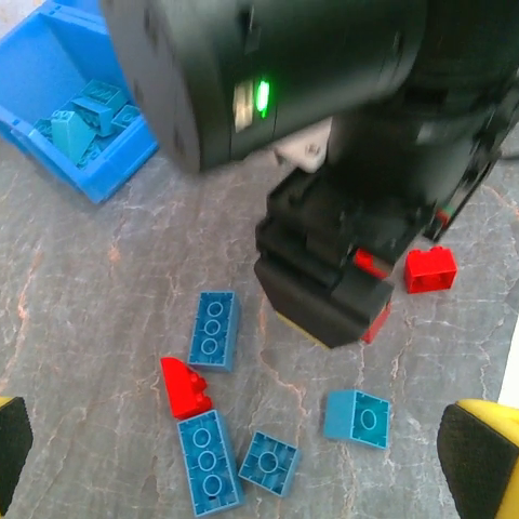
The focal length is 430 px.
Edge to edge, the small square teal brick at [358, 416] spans 4.3 centimeters.
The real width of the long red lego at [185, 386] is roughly 3.0 centimeters.
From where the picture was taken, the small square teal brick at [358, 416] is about 28.2 centimeters away.
